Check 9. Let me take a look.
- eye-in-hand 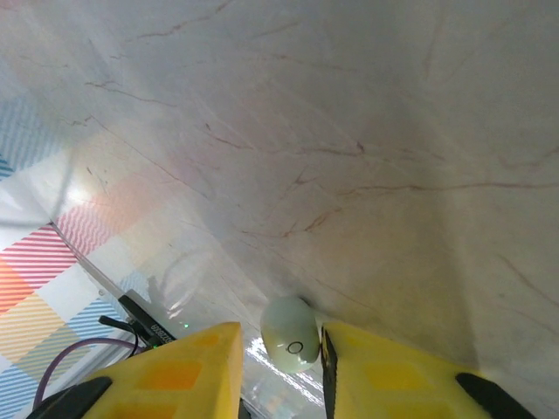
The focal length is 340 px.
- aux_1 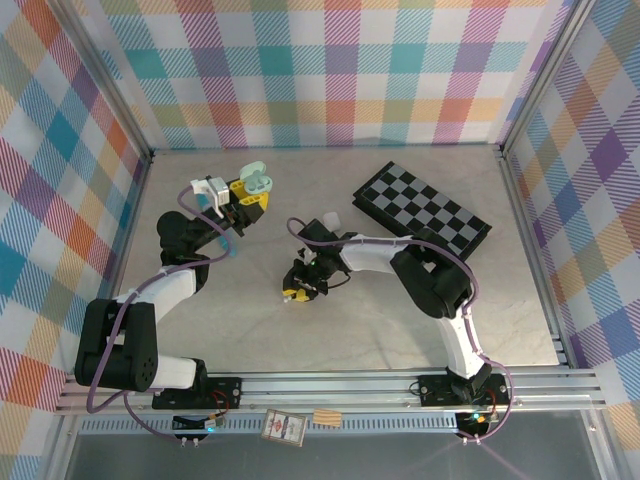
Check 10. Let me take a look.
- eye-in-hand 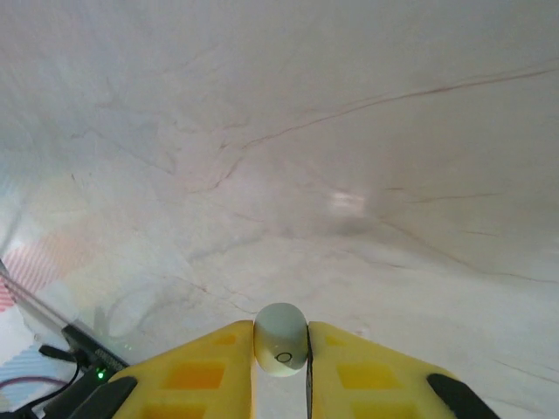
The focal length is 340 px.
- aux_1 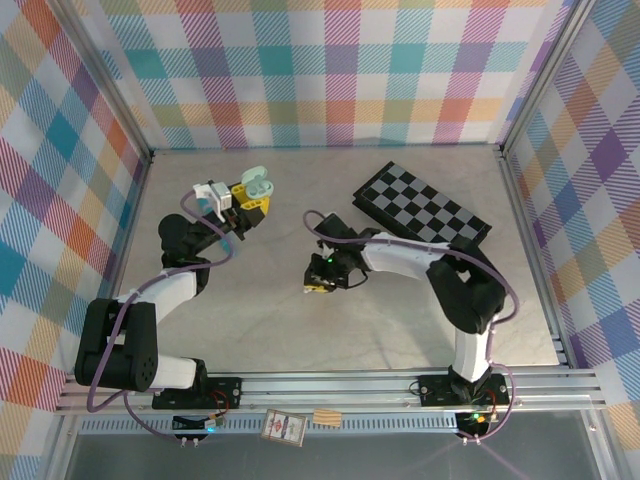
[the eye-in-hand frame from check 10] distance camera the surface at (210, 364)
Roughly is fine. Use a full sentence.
Measured from the camera, the surface at (210, 364) is 69 millimeters away.

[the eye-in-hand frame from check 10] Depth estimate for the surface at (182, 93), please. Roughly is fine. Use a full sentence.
Seen from the camera, the surface at (182, 93) lies at a depth of 129 millimeters.

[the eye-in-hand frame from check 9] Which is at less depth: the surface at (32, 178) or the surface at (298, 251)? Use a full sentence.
Of the surface at (32, 178) and the surface at (298, 251), nearest the camera position is the surface at (298, 251).

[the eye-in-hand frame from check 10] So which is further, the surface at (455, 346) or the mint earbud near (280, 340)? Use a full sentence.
Given the surface at (455, 346) and the mint earbud near (280, 340), the farther one from the lens is the surface at (455, 346).

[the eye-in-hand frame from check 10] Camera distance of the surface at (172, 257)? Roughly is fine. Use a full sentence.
The photo places the surface at (172, 257) at a depth of 189 millimeters.

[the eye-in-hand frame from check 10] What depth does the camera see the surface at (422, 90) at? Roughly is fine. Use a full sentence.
Judging by eye, the surface at (422, 90) is 83 millimeters from the camera.

